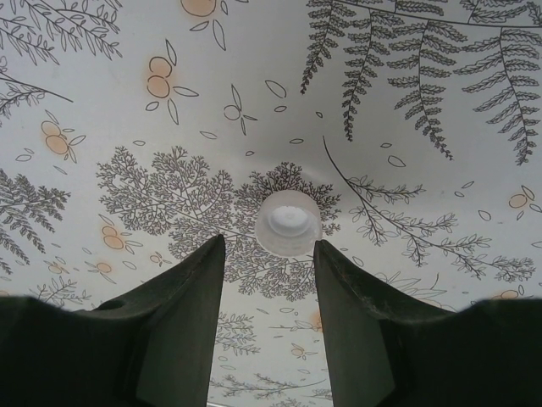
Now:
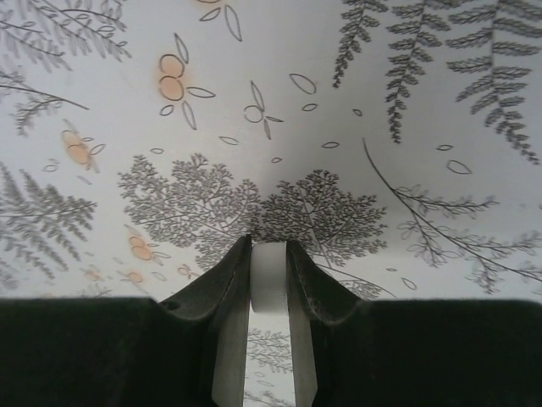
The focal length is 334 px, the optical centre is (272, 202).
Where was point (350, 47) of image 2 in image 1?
[315, 62]
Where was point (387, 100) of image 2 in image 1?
[343, 105]
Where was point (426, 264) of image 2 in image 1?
[371, 243]
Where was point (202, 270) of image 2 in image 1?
[174, 256]
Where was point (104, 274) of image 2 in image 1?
[70, 266]
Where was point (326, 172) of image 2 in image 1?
[292, 164]
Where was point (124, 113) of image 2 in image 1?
[109, 106]
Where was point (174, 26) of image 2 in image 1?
[165, 33]
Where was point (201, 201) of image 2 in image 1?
[178, 190]
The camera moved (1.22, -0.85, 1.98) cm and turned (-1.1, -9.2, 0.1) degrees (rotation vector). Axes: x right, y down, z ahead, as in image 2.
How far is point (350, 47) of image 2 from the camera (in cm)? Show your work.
Match in image 1: (315, 62)
Lens distortion: small
Corrected for the turn = (315, 62) rotated by (1.1, 9.2, -0.1) degrees = (372, 49)
Shift in x = 372 - 350 = 22 px
Pixels from centre = 372 - 272 = 100 px
Depth = (focal length · move right - pixels from centre · move ahead) / shift = (334 · 1.22 - 100 · 1.98) / 22 = (407.48 - 198) / 22 = 209.48 / 22 = 9.5 cm
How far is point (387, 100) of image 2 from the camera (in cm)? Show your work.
Match in image 1: (343, 105)
Lens distortion: small
Corrected for the turn = (343, 105) rotated by (1.1, 9.2, -0.1) degrees = (402, 93)
Shift in x = 402 - 387 = 15 px
Pixels from centre = 402 - 272 = 130 px
Depth = (focal length · move right - pixels from centre · move ahead) / shift = (334 · 1.22 - 130 · 1.98) / 15 = (407.48 - 257.4) / 15 = 150.08 / 15 = 10.0 cm
